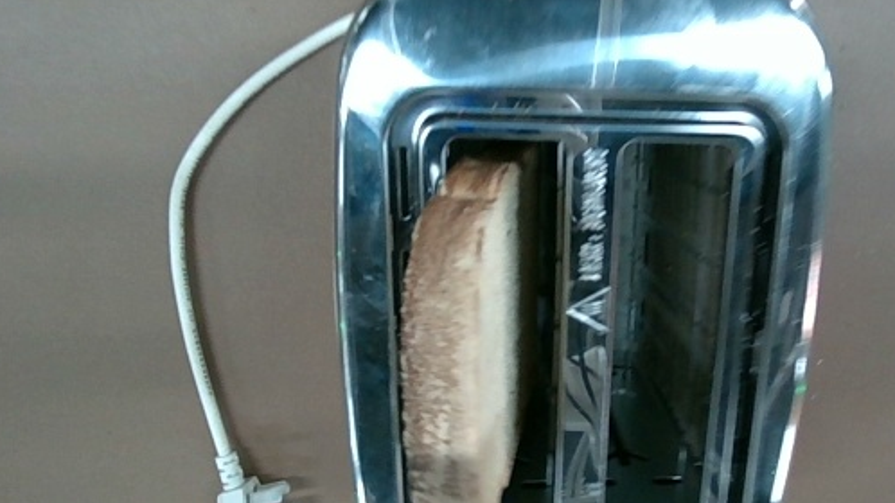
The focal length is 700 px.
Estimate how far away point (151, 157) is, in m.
0.366
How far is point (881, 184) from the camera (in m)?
0.407
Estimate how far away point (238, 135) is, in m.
0.366
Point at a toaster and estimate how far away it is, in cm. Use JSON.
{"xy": [658, 72], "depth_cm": 19.8}
